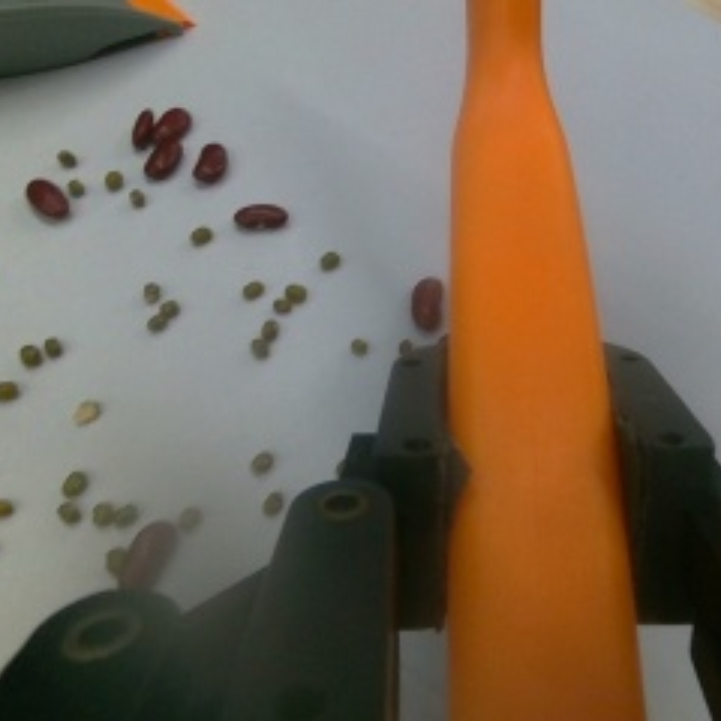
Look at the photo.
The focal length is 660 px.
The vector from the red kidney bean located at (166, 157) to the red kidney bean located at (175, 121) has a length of 0.017 meters.
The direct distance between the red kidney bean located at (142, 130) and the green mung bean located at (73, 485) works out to 0.116 meters.
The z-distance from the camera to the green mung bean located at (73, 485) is 0.140 meters.
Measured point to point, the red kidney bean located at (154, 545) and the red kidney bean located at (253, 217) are 0.094 meters apart.
